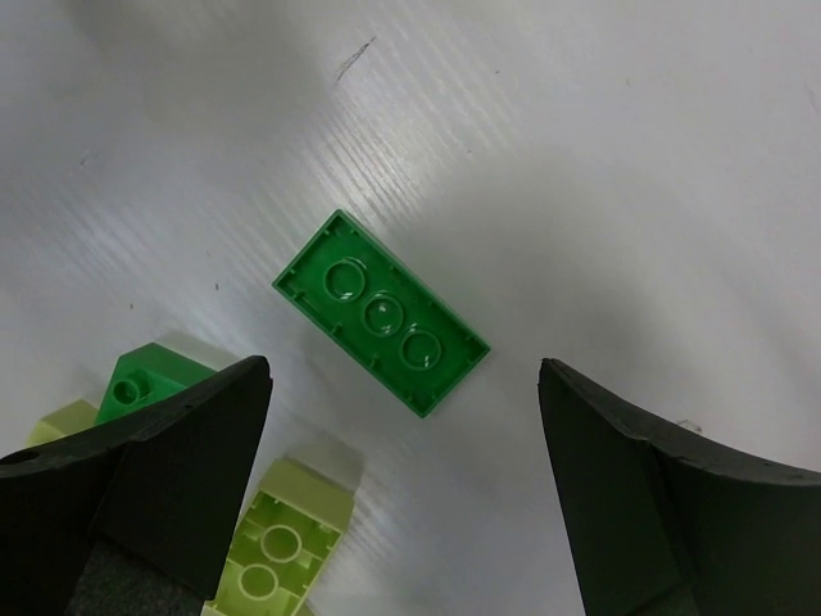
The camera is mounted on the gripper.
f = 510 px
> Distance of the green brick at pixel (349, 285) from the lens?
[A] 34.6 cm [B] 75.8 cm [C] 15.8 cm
[C] 15.8 cm
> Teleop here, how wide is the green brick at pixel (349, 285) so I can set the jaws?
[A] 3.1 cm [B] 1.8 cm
[A] 3.1 cm
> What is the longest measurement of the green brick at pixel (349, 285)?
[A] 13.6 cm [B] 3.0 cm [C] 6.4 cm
[C] 6.4 cm
